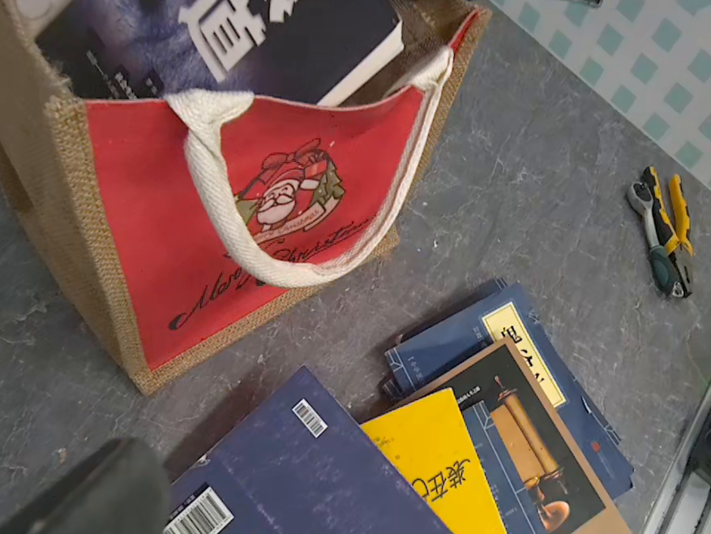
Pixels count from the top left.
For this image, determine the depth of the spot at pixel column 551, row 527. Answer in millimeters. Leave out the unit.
380

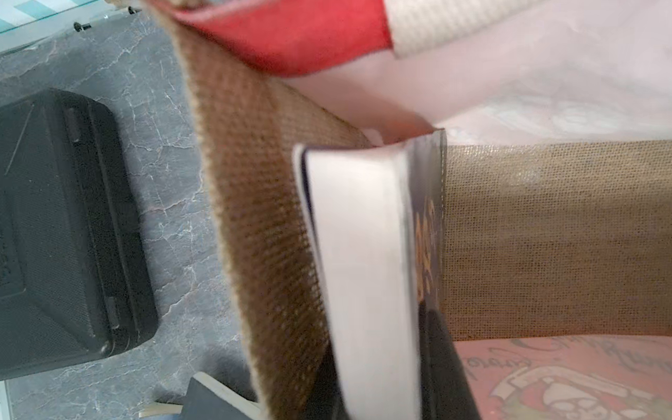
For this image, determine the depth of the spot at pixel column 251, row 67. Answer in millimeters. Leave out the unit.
67

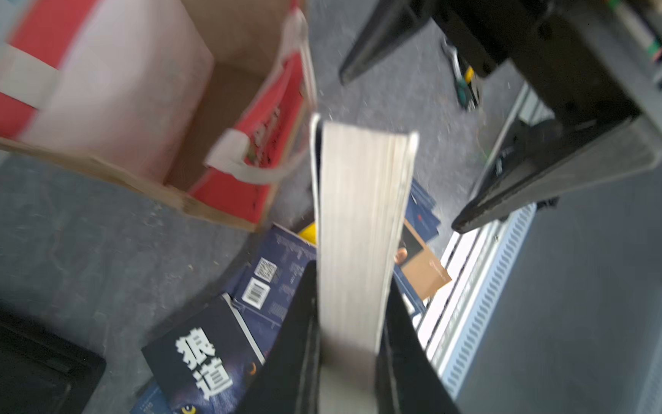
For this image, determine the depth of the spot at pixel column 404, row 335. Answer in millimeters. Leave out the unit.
63

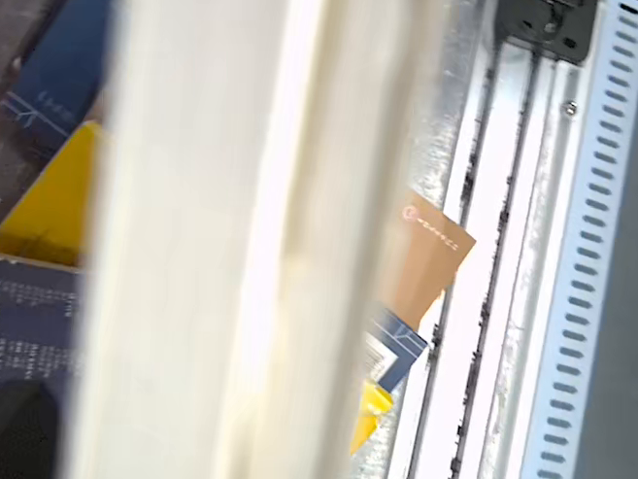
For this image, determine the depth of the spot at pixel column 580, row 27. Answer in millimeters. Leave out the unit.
437

